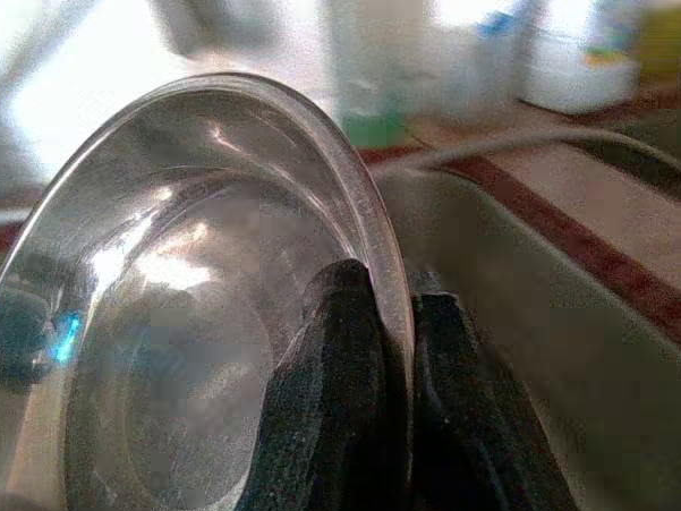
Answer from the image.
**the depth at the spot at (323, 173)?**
10.6 cm

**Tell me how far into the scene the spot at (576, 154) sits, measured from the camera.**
34.7 cm

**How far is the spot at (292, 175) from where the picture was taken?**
12.6 cm

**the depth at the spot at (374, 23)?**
33.3 cm

